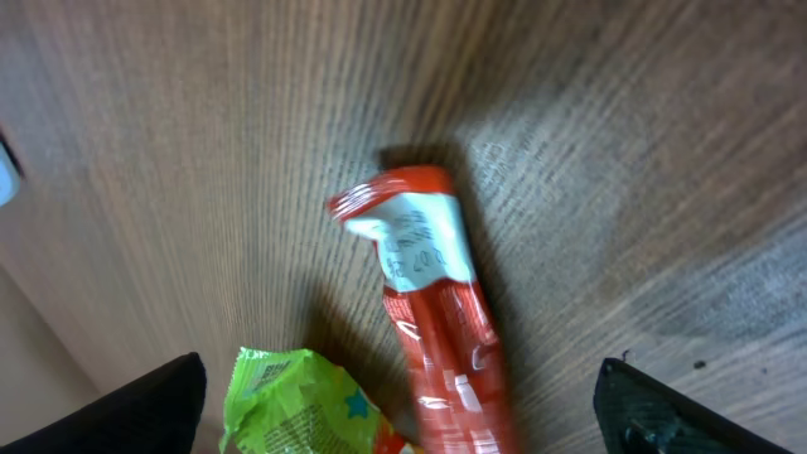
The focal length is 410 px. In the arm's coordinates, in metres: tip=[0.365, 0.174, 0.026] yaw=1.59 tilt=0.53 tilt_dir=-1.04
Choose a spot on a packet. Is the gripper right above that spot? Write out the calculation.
Packet: pixel (399, 209)
Where the gripper would land: (431, 318)
Error right in the picture ~ -0.013 m
Error up in the picture ~ 0.026 m
Picture right, in the arm's axes = (cos(yaw), sin(yaw)) = (cos(1.59), sin(1.59)) = (-0.019, 1.000)
Picture up, in the arm's axes = (-sin(yaw), cos(yaw)) = (-1.000, -0.019)
Move = error right * picture right + error up * picture up = -0.013 * (-0.019, 1.000) + 0.026 * (-1.000, -0.019) = (-0.026, -0.013) m
New position = tip + move = (0.365, 0.174) + (-0.026, -0.013) = (0.339, 0.161) m
Distance to move = sqrt((-0.026)**2 + (-0.013)**2) = 0.029 m
Lined up (within 0.02 m)? 0.029 >= 0.02, so no
